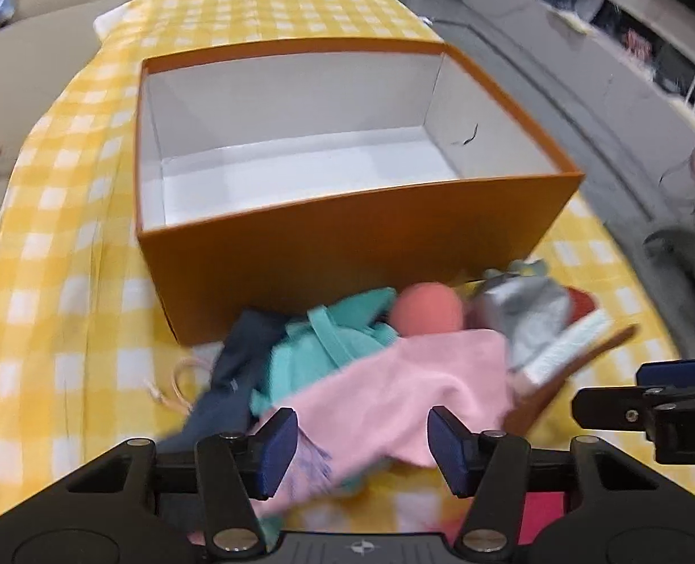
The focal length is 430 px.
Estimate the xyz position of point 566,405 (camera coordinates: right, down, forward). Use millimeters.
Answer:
(169, 93, 288)

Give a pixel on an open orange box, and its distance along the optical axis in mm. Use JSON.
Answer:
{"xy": [337, 255], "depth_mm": 251}

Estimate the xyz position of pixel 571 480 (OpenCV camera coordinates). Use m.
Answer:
(0.050, 0.044, 0.077)

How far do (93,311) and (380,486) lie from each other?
24.0 cm

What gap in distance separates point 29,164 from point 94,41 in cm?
41.8

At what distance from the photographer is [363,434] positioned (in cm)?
20.5

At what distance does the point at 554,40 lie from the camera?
160.4cm

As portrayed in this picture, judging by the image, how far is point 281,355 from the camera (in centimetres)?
21.6

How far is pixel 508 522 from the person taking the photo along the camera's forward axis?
2.35 inches

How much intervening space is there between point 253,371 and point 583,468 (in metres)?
0.17

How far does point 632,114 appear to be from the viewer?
1.32m

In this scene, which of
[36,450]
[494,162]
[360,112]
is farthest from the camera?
[360,112]

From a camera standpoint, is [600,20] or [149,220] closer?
[149,220]

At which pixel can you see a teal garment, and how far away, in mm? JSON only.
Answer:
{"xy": [326, 346], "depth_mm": 227}

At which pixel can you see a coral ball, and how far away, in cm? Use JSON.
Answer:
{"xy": [428, 309], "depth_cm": 26.5}

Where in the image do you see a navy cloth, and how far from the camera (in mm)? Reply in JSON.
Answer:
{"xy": [241, 369], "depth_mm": 220}

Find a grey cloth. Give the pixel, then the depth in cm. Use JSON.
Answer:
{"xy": [531, 312], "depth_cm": 26.4}

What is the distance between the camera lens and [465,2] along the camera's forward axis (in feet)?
7.09

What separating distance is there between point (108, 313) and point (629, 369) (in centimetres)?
43.6

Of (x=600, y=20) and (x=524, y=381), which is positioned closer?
(x=524, y=381)

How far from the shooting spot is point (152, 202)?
25.8cm

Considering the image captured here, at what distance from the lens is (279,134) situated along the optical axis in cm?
40.8

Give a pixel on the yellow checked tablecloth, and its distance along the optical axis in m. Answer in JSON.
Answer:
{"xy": [53, 255], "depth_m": 0.299}
